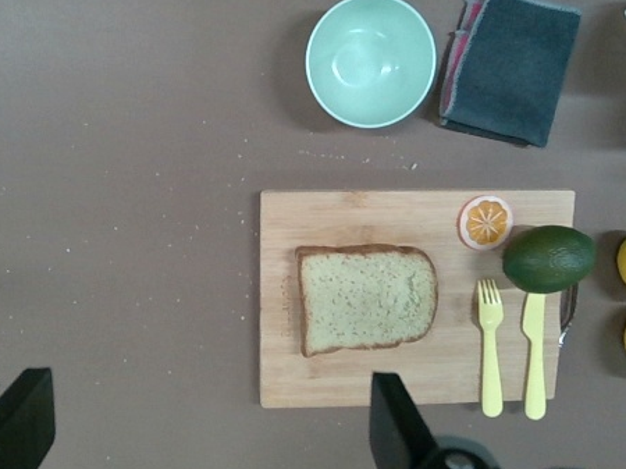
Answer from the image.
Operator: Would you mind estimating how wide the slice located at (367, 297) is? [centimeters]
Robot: About 14.0 centimeters.
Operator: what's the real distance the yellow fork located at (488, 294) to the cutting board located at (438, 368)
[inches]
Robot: Somewhere around 3.8 inches.
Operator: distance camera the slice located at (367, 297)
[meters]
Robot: Maybe 0.547 meters.
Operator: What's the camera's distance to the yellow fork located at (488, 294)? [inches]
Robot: Approximately 22.2 inches.
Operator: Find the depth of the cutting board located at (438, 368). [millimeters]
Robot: I'd say 583 millimeters.
